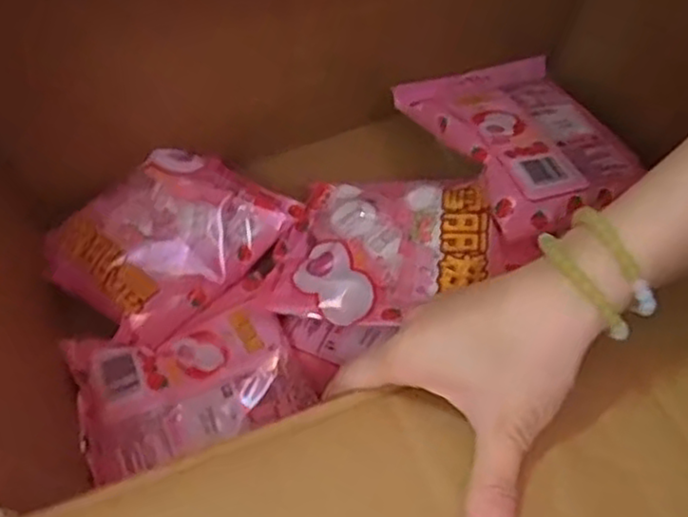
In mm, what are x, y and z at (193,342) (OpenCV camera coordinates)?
(-111, 62, 529)

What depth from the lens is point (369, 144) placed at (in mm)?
675

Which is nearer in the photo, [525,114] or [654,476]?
[654,476]

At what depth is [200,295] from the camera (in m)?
0.55

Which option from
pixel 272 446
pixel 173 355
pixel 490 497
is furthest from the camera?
pixel 173 355

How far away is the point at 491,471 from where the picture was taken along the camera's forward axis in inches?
11.72

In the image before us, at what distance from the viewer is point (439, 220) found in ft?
1.80

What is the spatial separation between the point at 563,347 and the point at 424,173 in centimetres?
40.4

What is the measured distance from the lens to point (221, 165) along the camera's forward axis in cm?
59.5

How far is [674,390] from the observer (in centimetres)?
32.8

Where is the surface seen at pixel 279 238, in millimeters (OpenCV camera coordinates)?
(-52, -16, 579)

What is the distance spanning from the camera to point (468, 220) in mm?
545

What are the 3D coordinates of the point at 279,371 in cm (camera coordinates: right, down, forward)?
(-4.6, 8.0, 51.0)

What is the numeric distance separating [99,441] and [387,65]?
37.5 cm

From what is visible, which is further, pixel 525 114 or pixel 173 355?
pixel 525 114

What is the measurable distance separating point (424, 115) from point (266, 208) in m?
0.16

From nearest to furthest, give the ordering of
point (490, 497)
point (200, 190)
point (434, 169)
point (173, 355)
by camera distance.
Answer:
point (490, 497) → point (173, 355) → point (200, 190) → point (434, 169)

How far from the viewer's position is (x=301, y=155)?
677 millimetres

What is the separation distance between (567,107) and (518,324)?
1.135ft

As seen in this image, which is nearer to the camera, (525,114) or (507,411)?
(507,411)

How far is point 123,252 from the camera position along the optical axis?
0.53m

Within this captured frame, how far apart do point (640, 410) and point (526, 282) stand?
0.266 feet

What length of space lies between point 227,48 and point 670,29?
0.38 meters
